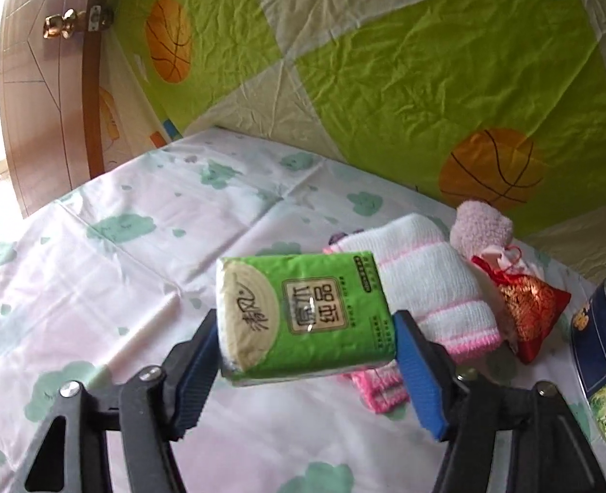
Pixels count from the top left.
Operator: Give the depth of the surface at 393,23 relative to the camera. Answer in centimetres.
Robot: 26.8cm
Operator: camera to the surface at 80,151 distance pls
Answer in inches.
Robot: 19.6in
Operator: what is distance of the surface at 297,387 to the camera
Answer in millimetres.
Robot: 167mm
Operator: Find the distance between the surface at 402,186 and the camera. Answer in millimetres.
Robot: 416mm
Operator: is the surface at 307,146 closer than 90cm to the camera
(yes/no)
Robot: yes
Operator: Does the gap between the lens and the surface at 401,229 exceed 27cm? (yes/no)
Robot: no
